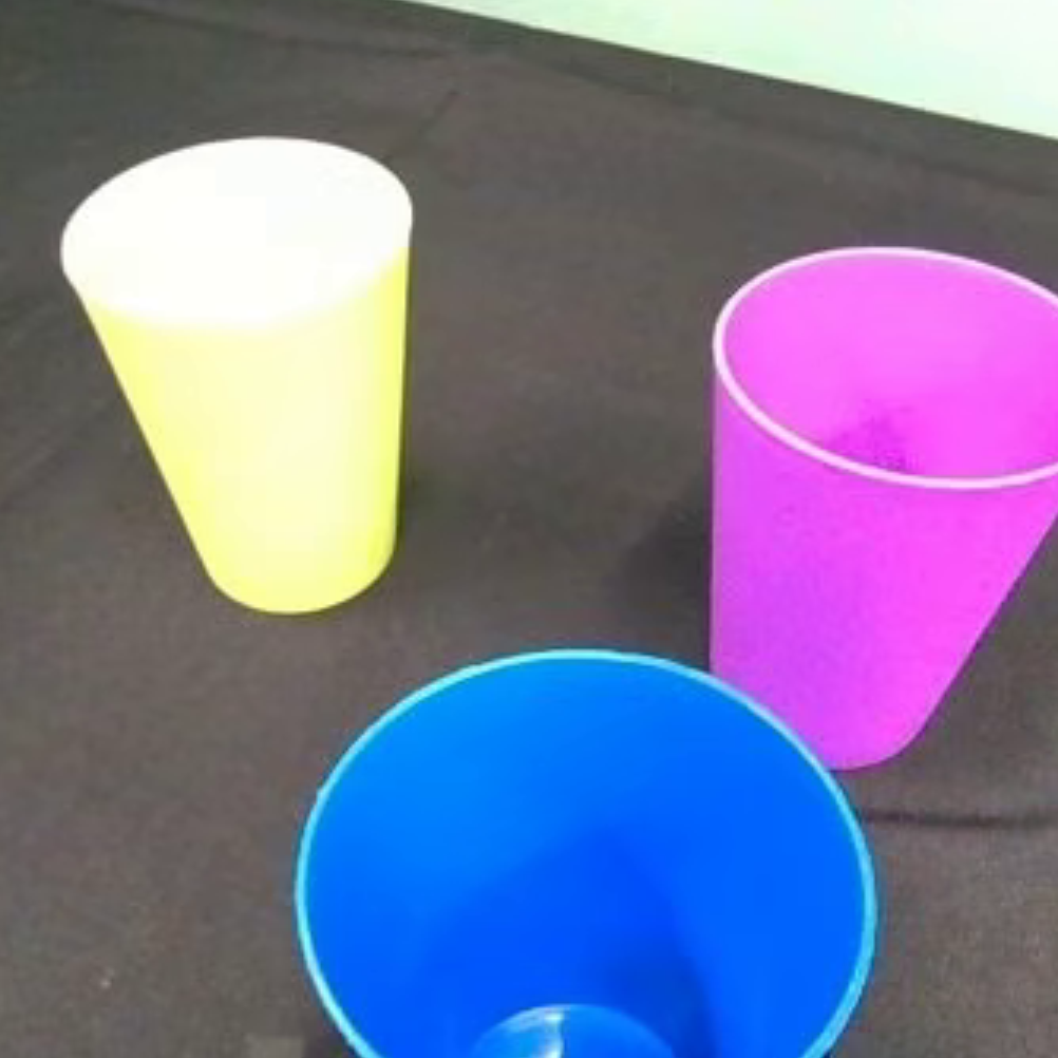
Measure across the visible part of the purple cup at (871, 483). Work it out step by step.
Physical span ≈ 5.9 cm
Opposite edges: (714, 382), (1019, 580)
Span in the image = sqrt((1019 - 714)^2 + (580 - 382)^2) = 364 px
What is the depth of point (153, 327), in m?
0.210
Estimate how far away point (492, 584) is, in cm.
28.0
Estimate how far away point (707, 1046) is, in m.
0.180
